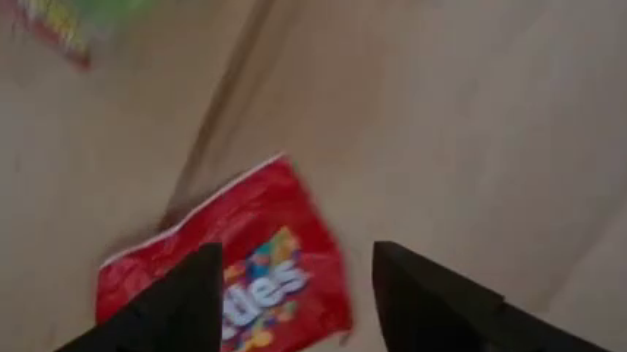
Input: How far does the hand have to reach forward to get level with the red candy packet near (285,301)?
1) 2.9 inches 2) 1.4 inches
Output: 2
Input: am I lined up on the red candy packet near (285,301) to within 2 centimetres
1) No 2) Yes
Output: 1
